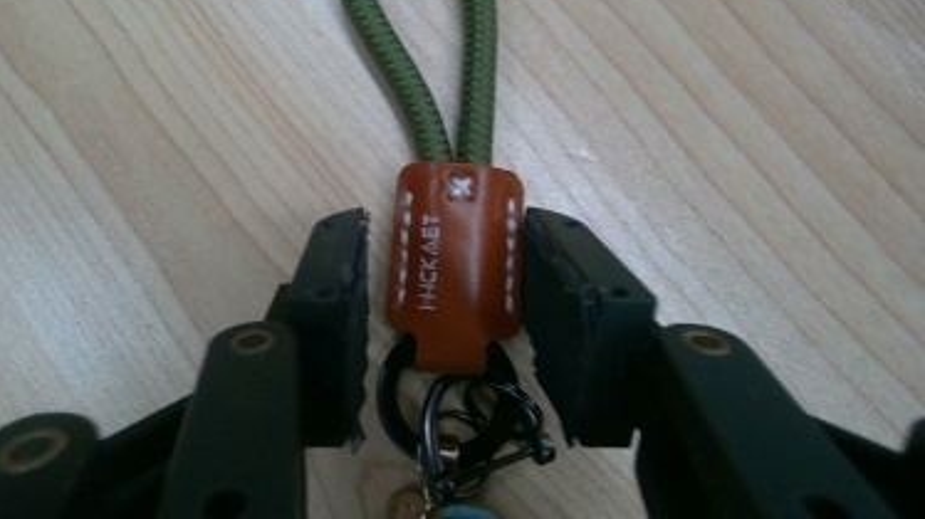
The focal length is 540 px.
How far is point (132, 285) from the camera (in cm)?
11.3
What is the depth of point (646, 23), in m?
0.118
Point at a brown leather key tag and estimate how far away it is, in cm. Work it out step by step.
Position in the image: (453, 285)
Endpoints: (392, 267), (521, 270)
Size in the image = √((521 − 392)² + (270 − 267)²) = 129 px
Physical size ≈ 2.2 cm
Distance from the camera = focal length × physical size / size in the image = 540 × 2.2 / 129 = 9.2 cm
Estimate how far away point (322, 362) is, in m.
0.071
